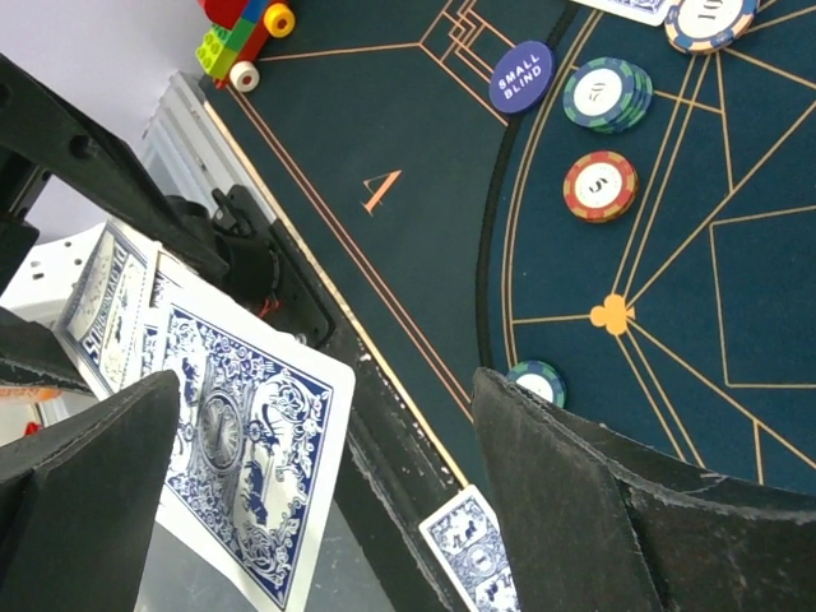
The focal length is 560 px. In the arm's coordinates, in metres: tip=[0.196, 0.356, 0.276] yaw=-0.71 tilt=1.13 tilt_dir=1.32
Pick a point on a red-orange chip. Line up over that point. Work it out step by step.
Red-orange chip: pixel (599, 181)
Going straight down, the gripper lands at: (319, 411)
Gap right in the picture ≈ 0.012 m
Gap up in the picture ≈ 0.127 m
Picture right, in the arm's axes = (cos(yaw), sin(yaw)) = (cos(-0.71), sin(-0.71)) = (0.758, -0.652)
Picture up, in the arm's axes = (-sin(yaw), cos(yaw)) = (0.652, 0.758)
Move = gap right × picture right + gap up × picture up = 0.012 × (0.758, -0.652) + 0.127 × (0.652, 0.758) = (0.092, 0.088) m
Goal = tip + move = (0.196, 0.356) + (0.092, 0.088) = (0.288, 0.444) m
Distance to move = √(0.092² + 0.088²) = 0.127 m
Lined up to begin with (within 0.02 m)? 0.127 ≥ 0.02, so no
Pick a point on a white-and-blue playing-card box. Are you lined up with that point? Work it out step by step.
White-and-blue playing-card box: pixel (460, 529)
Going straight down, the gripper lands at: (319, 411)
Gap right in the picture ≈ -0.106 m (measured in the arm's xy plane; from this camera angle, the point appears right of the landing spot)
Gap up in the picture ≈ -0.095 m
Picture right, in the arm's axes = (cos(yaw), sin(yaw)) = (cos(-0.71), sin(-0.71)) = (0.758, -0.652)
Picture up, in the arm's axes = (-sin(yaw), cos(yaw)) = (0.652, 0.758)
Move = gap right × picture right + gap up × picture up = -0.106 × (0.758, -0.652) + (-0.095) × (0.652, 0.758) = (-0.142, -0.003) m
Goal = tip + move = (0.196, 0.356) + (-0.142, -0.003) = (0.054, 0.353) m
Distance to move = √((-0.142)² + (-0.003)²) = 0.142 m
Lined up (within 0.02 m)? 0.142 ≥ 0.02, so no
